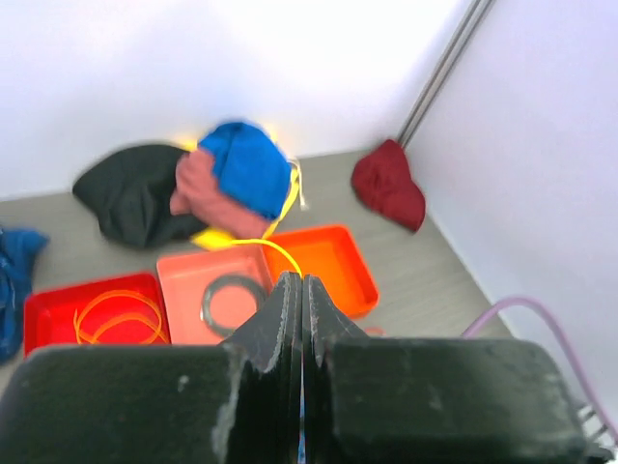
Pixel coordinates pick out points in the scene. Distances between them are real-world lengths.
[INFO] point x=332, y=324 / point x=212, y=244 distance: 66.4 cm
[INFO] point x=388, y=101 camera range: 90.6 cm
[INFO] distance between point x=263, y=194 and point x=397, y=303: 34.7 cm
